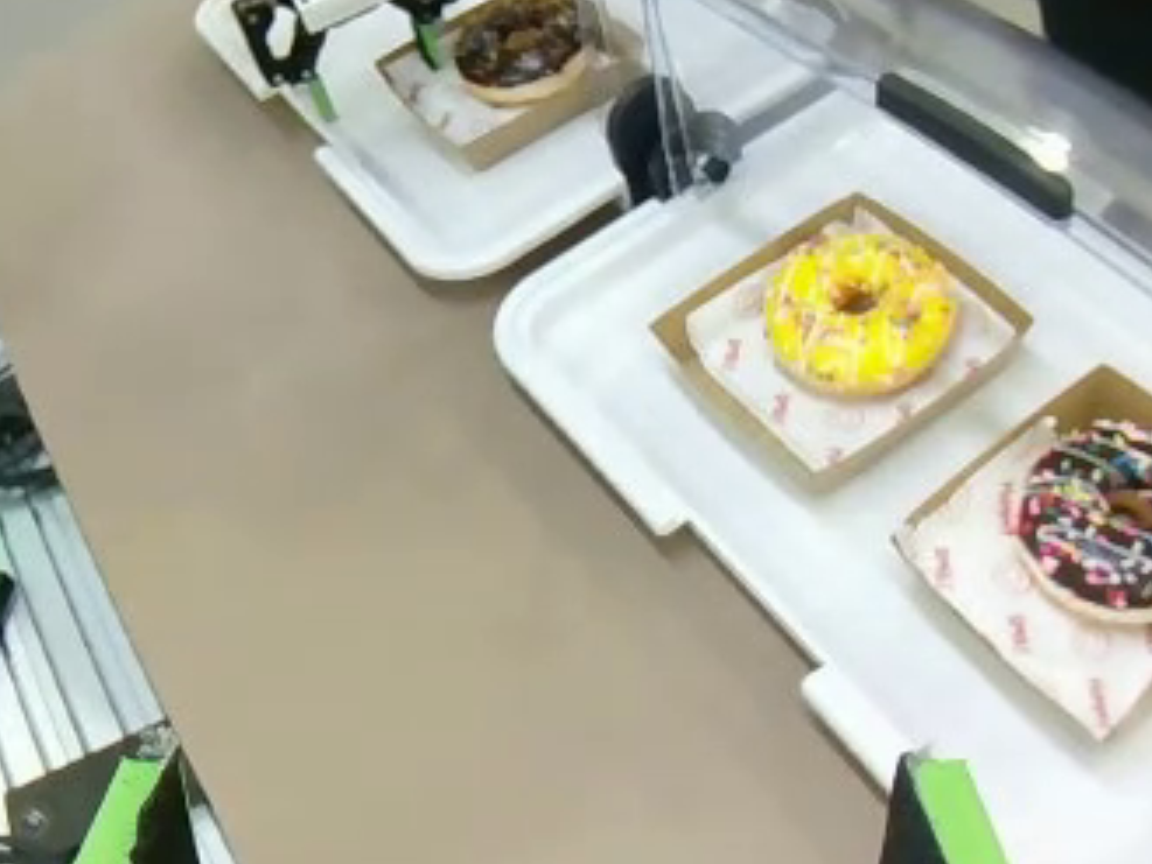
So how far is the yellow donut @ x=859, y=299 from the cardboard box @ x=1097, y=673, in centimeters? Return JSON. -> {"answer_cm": 22.0}
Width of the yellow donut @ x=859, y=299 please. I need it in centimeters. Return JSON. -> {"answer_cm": 9.4}
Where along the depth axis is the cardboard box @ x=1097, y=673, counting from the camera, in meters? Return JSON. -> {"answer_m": 0.475}
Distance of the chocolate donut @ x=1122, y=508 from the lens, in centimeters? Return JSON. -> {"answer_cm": 48.5}
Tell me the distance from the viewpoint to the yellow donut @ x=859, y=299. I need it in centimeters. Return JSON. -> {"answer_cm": 60.5}
